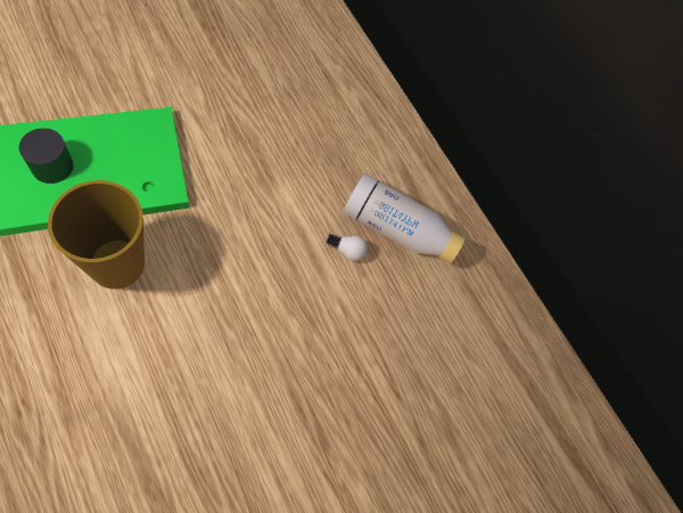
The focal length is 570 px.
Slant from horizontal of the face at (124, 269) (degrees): 84
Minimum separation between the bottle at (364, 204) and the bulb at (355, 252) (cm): 1.5
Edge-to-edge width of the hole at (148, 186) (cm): 1.2
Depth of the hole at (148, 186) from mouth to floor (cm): 0.5
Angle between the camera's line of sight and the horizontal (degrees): 66
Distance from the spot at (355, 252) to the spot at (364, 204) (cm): 4.8
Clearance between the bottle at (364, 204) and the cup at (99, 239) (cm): 19.4
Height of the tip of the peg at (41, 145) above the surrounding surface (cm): 3.6
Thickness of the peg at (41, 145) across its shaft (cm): 3.9
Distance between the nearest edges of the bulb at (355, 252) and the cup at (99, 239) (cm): 17.1
